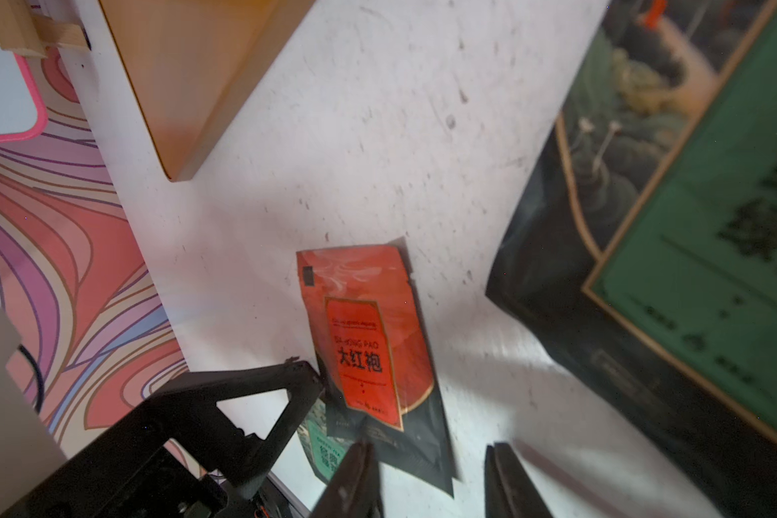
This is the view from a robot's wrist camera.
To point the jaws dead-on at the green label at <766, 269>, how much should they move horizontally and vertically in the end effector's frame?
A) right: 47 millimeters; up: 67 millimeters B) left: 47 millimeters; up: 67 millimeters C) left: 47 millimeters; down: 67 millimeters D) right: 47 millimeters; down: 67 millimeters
A) right: 47 millimeters; up: 67 millimeters
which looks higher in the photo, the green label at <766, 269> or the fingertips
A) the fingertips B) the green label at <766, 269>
B) the green label at <766, 269>
